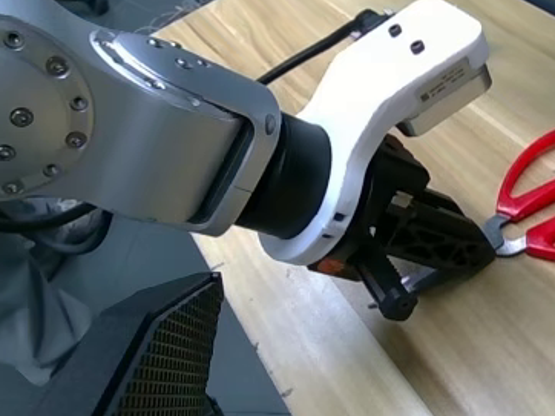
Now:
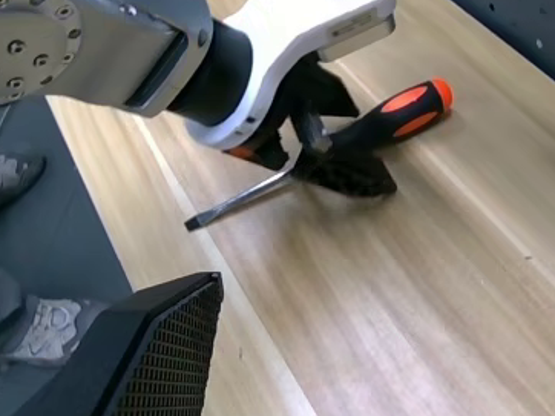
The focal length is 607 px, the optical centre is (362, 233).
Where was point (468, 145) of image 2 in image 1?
[518, 98]
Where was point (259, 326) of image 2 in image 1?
hidden
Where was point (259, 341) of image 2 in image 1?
hidden
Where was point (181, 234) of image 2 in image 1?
hidden
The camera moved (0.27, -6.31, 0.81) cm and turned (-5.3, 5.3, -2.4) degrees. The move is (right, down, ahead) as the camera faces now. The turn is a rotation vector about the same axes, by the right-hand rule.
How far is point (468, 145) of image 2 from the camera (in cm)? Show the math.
Same point in image 1: (518, 98)
Lens distortion: small
With the camera's turn undone = (518, 98) rotated by (5.3, -5.3, 2.4) degrees = (469, 47)
Disparity in y = 47 - 145 = -98 px
Pixels from centre = 47 - 233 = -186 px
Depth = (focal length · move down - pixels from centre · move ahead) / disparity = (607 · (-6.31) - (-186) · 0.81) / (-98) = (-3830.17 - (-150.66)) / (-98) = -3679.51 / (-98) = 37.5 cm
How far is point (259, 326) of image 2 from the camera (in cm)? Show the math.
Same point in image 1: hidden, so can't triangulate
Depth by eye ≈ 31.9 cm
